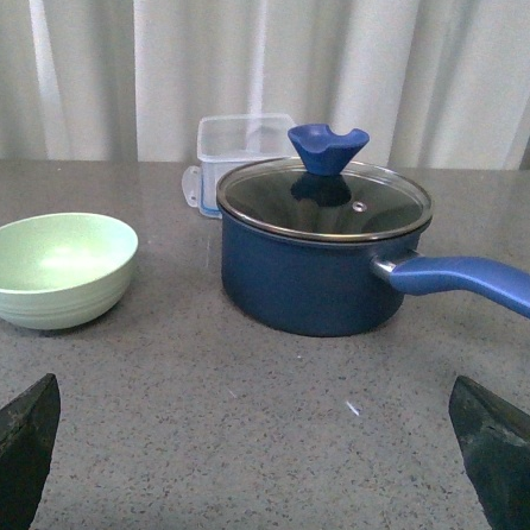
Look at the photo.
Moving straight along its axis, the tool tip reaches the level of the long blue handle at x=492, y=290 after 14.8 cm.
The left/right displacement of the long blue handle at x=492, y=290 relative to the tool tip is 15.0 cm to the right.
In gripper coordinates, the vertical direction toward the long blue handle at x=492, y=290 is down.
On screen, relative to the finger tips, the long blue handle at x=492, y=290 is higher.
